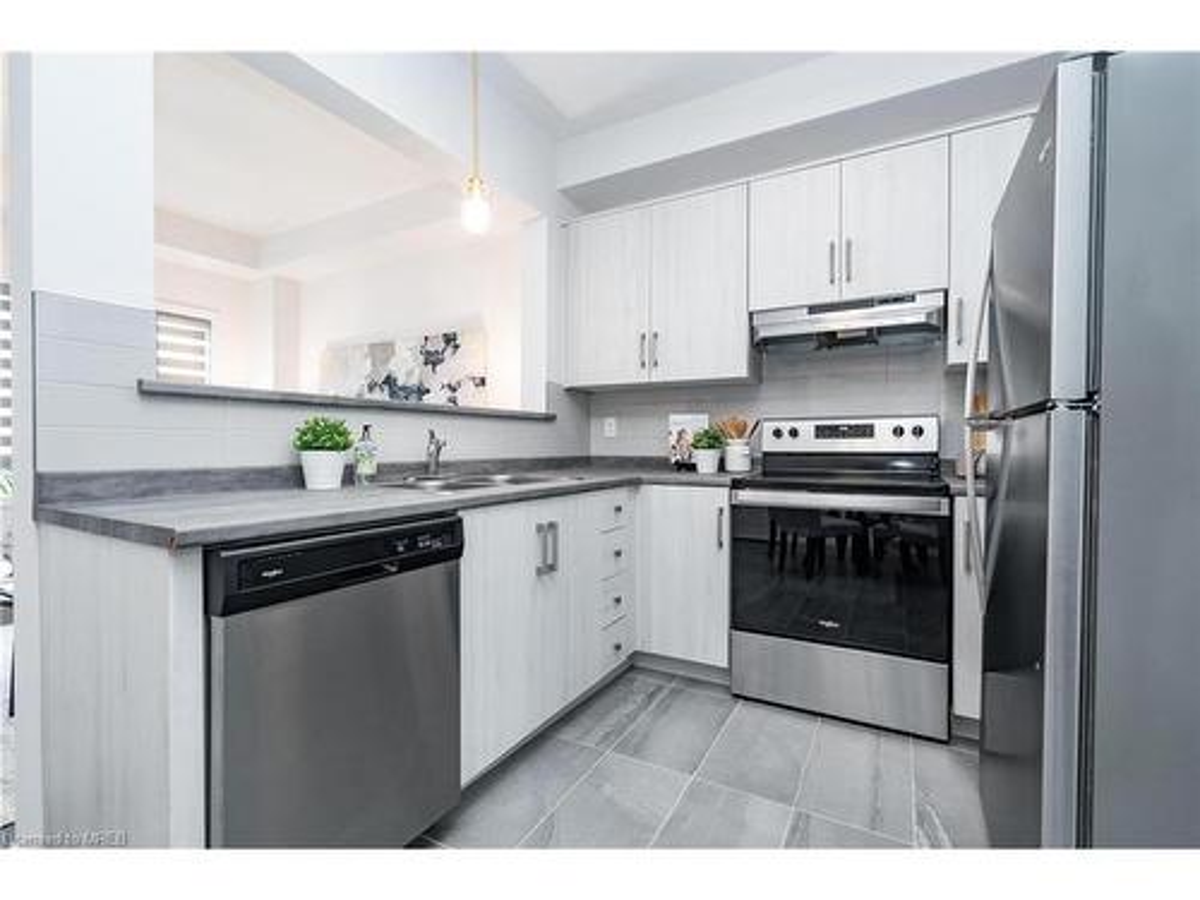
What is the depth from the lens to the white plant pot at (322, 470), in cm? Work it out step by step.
Edge pixels: (300, 462), (346, 462)
True size across the line of sight: about 13.9 cm
Size in pixels = 346 - 300 = 46 px
Focal length: about 540 px
Depth = focal length * true size / size in pixels = 540 * 13.9 / 46 = 163.2 cm
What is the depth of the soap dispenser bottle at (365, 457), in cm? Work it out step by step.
Edge pixels: (366, 423), (366, 484)
True size across the line of sight: about 20.8 cm
Size in pixels = 484 - 423 = 61 px
Depth = focal length * true size / size in pixels = 540 * 20.8 / 61 = 184.1 cm
